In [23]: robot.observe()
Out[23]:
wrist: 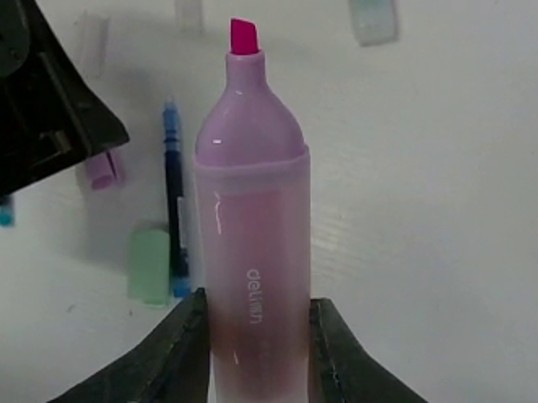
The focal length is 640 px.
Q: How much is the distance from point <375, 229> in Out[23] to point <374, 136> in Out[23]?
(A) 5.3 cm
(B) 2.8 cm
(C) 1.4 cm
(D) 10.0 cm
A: (A) 5.3 cm
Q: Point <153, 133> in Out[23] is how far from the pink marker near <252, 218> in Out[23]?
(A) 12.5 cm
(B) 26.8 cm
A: (B) 26.8 cm
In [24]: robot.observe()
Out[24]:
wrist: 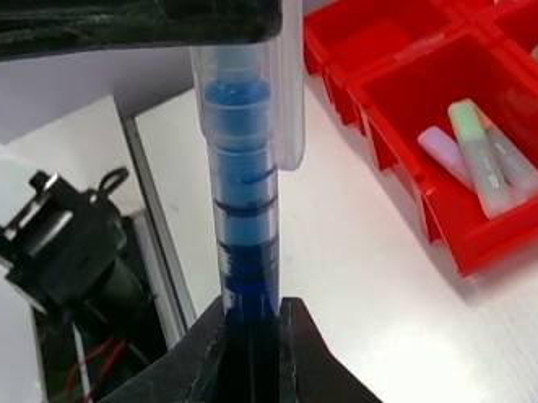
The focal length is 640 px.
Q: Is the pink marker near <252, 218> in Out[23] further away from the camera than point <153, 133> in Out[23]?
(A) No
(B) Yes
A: (A) No
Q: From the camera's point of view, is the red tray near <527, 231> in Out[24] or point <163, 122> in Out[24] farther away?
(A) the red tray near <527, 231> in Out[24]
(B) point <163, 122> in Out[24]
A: (B) point <163, 122> in Out[24]
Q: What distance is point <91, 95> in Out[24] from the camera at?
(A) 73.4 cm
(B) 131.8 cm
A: (A) 73.4 cm
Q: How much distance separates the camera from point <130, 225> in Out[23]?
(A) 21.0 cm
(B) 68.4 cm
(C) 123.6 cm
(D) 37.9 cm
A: (D) 37.9 cm
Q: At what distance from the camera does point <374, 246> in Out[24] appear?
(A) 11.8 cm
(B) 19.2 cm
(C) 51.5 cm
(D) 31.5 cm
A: (C) 51.5 cm
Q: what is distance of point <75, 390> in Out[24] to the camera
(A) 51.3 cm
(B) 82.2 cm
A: (A) 51.3 cm
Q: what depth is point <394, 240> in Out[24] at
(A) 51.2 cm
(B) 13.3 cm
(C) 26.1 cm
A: (A) 51.2 cm
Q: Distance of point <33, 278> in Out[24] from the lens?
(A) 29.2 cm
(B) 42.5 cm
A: (B) 42.5 cm
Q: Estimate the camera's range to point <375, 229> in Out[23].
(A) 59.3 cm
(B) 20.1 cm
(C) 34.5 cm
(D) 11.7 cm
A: (C) 34.5 cm
